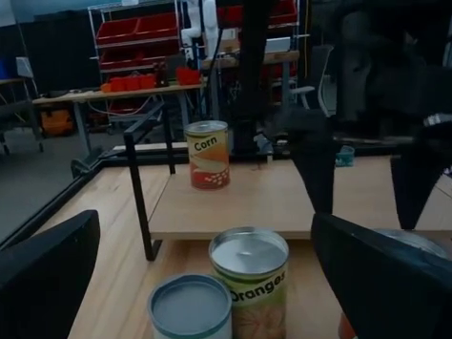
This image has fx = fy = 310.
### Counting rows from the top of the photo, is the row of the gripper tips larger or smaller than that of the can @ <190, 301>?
smaller

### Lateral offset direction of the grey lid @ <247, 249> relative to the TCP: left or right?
right

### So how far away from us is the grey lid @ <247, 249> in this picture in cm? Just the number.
27.0

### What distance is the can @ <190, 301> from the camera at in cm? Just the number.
24.4

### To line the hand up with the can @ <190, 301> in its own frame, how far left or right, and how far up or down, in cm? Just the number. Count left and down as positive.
[0.6, 12.2]

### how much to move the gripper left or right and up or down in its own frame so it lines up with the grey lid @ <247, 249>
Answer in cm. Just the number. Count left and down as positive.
[-4.4, 9.8]

